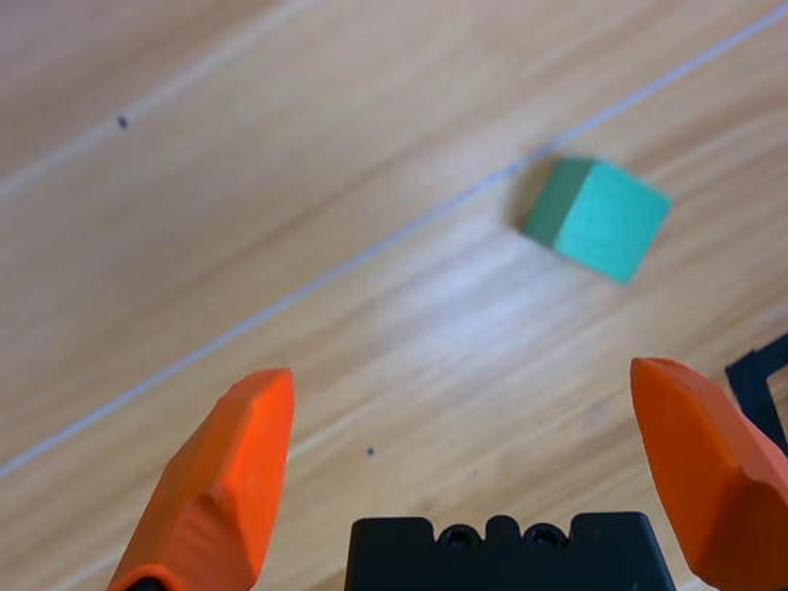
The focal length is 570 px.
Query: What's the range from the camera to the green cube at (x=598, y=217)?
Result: Close to 234 millimeters.
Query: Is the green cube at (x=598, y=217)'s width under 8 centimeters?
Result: Yes.
